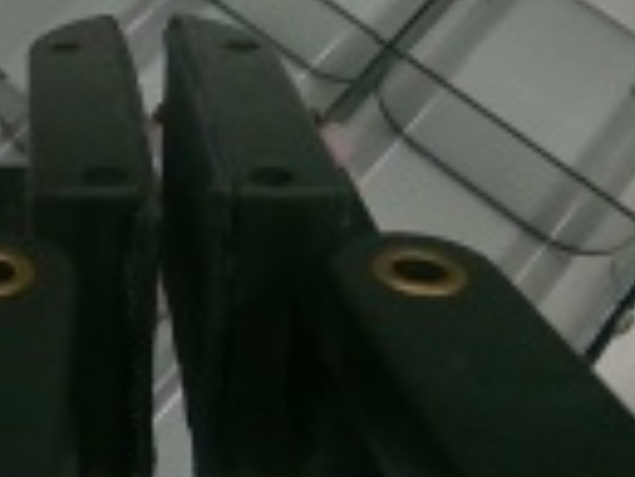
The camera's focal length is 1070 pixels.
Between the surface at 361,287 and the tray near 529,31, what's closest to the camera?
The surface at 361,287

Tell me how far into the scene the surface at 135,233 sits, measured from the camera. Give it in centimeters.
Roughly 8 centimeters

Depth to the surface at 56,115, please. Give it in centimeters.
Roughly 9 centimeters

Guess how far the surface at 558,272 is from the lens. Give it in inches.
Roughly 10 inches

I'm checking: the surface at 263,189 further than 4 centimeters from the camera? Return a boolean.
True

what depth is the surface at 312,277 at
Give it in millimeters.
Roughly 85 millimeters

